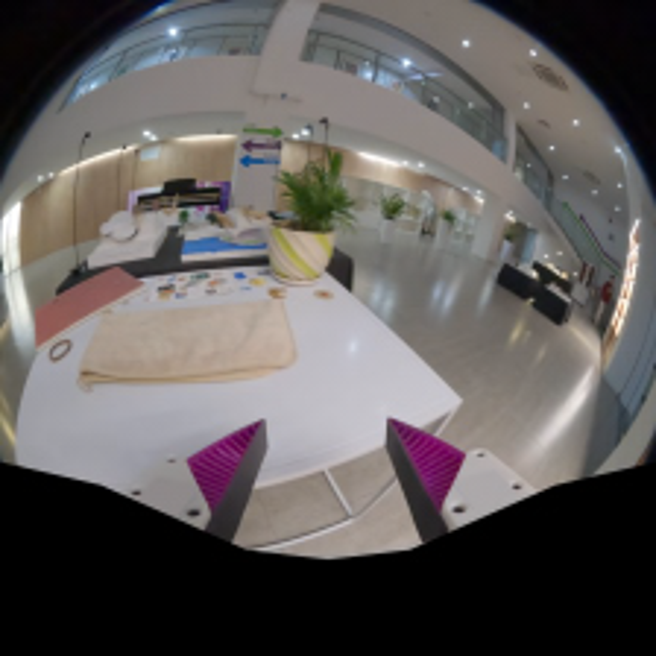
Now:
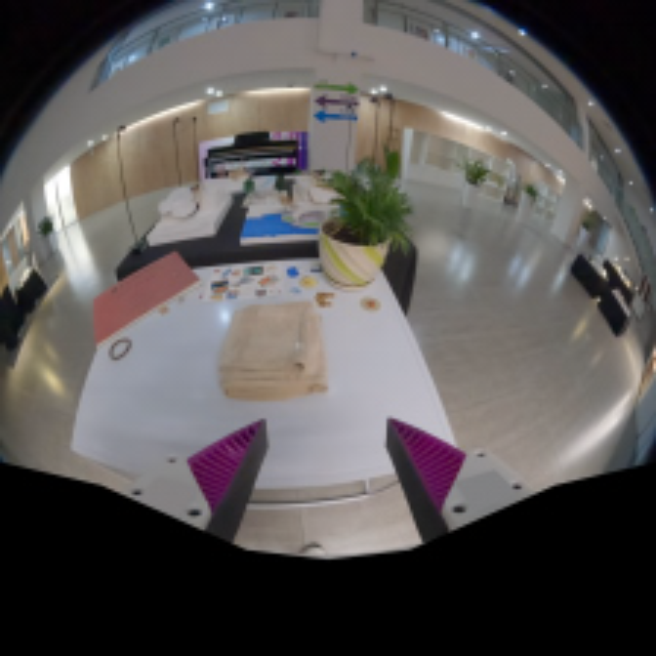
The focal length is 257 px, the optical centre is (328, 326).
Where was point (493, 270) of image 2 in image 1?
[418, 294]
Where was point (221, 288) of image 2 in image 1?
[167, 291]
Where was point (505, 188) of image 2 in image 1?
[421, 220]
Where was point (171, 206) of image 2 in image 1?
[112, 228]
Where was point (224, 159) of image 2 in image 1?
[152, 207]
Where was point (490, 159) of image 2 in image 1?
[406, 193]
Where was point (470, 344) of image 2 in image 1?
hidden
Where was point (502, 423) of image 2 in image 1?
[464, 422]
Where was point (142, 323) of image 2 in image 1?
[84, 325]
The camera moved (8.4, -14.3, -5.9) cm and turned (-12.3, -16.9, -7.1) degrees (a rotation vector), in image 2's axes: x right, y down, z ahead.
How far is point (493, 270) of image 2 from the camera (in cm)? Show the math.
Same point in image 1: (418, 294)
Lens distortion: too large to triangulate
Depth by eye ≈ 244.3 cm
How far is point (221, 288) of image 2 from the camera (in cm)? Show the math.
Same point in image 1: (167, 291)
Lens distortion: too large to triangulate
Depth by eye ≈ 64.5 cm
